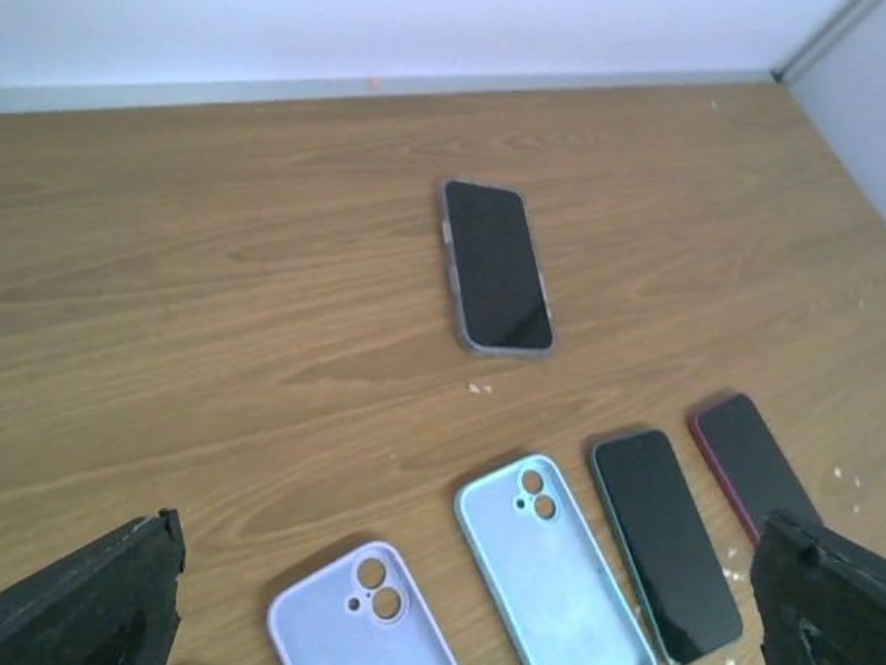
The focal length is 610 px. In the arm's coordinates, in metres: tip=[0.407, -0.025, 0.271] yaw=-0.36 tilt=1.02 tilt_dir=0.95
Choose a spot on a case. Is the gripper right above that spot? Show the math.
Case: pixel (580, 643)
Spot straight below the gripper: (273, 639)
Gap right in the image ≈ 0.177 m
Gap up in the image ≈ -0.001 m
Image right, in the arm's axes = (cos(yaw), sin(yaw)) = (cos(-0.36), sin(-0.36)) = (0.936, -0.352)
Image up, in the arm's axes = (-sin(yaw), cos(yaw)) = (0.352, 0.936)
Move = gap right × image right + gap up × image up = 0.177 × (0.936, -0.352) + (-0.001) × (0.352, 0.936) = (0.165, -0.063) m
New position = tip + move = (0.407, -0.025) + (0.165, -0.063) = (0.572, -0.088) m
Length of the move = √(0.165² + (-0.063)²) = 0.177 m
Lined up (within 0.02 m)? 0.177 ≥ 0.02, so no
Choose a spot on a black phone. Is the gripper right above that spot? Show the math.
Black phone: pixel (687, 601)
Spot straight below the gripper: (273, 639)
Gap right in the image ≈ 0.259 m
Gap up in the image ≈ 0.024 m
Image right, in the arm's axes = (cos(yaw), sin(yaw)) = (cos(-0.36), sin(-0.36)) = (0.936, -0.352)
Image up, in the arm's axes = (-sin(yaw), cos(yaw)) = (0.352, 0.936)
Move = gap right × image right + gap up × image up = 0.259 × (0.936, -0.352) + 0.024 × (0.352, 0.936) = (0.251, -0.069) m
New position = tip + move = (0.407, -0.025) + (0.251, -0.069) = (0.658, -0.094) m
Length of the move = √(0.251² + (-0.069)²) = 0.260 m
Lined up (within 0.02 m)? 0.260 ≥ 0.02, so no
